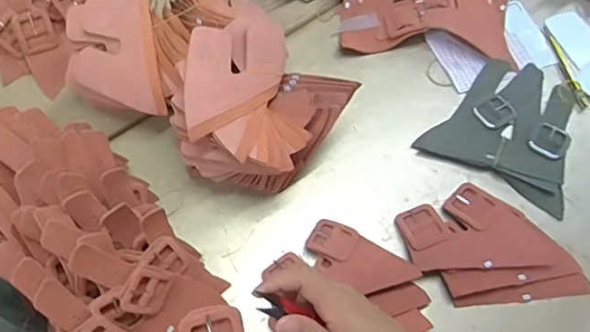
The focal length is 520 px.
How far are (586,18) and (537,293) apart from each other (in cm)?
40.4

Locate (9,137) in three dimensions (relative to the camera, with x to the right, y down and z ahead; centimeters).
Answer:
(-30.1, -3.0, 51.5)

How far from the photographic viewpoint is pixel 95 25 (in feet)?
1.94

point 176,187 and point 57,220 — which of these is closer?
point 57,220

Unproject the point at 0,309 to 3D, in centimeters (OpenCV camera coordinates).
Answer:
(-29.9, 14.7, 49.8)

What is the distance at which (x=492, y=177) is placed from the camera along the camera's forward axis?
25.20 inches

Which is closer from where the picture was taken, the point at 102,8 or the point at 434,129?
the point at 102,8

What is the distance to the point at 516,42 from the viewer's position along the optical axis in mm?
730

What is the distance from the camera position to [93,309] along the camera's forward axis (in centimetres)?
48.3

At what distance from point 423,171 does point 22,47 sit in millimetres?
545

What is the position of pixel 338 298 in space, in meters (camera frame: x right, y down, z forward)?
(0.031, 0.097, 0.384)

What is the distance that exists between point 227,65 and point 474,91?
333mm

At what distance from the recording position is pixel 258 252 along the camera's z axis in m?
0.60

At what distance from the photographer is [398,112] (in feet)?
2.23

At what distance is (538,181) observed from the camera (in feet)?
2.10

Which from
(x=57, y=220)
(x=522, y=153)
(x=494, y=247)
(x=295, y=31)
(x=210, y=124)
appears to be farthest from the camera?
(x=295, y=31)

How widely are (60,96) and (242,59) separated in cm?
27.9

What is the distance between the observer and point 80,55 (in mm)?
600

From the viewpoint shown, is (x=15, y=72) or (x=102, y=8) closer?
(x=102, y=8)

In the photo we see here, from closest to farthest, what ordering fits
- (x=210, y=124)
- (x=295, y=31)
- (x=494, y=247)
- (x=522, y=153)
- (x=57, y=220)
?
(x=57, y=220) → (x=210, y=124) → (x=494, y=247) → (x=522, y=153) → (x=295, y=31)

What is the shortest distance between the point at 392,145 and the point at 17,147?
440 mm

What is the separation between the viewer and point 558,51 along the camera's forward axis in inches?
28.48

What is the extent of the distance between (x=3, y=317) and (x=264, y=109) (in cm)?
34.3
